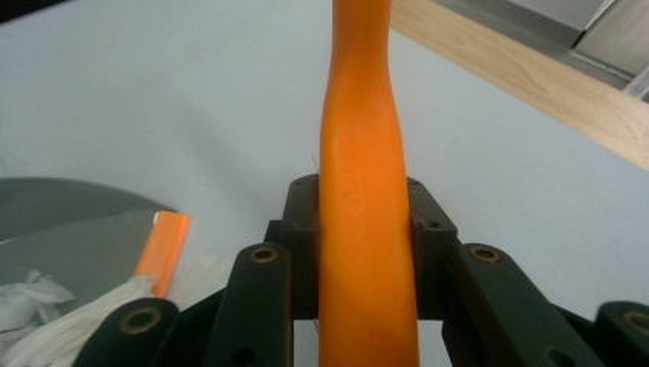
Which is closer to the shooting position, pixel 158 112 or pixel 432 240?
pixel 432 240

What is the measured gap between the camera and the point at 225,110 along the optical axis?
0.783 ft

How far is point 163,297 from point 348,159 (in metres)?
0.136

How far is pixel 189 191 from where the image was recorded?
20.1 cm

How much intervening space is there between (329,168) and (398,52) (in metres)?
0.226

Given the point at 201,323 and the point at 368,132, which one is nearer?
the point at 201,323

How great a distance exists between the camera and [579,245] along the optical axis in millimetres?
185

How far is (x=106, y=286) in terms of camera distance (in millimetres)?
170

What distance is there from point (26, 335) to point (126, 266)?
4.9 centimetres

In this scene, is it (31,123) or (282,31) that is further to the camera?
(282,31)

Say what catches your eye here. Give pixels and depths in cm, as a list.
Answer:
- orange brush handle (365, 190): 8.3 cm

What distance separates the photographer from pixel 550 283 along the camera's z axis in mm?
173

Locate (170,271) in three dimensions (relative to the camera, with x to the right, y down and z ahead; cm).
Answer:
(-8.1, 4.7, 17.5)

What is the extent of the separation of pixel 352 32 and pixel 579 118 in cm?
26.0

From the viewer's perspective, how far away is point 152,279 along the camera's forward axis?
6.77 inches

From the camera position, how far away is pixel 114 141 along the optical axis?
222 millimetres

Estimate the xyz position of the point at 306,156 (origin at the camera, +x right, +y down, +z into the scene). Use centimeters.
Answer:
(-1.1, -1.7, 21.7)

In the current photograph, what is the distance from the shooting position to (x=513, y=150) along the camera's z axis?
0.221m
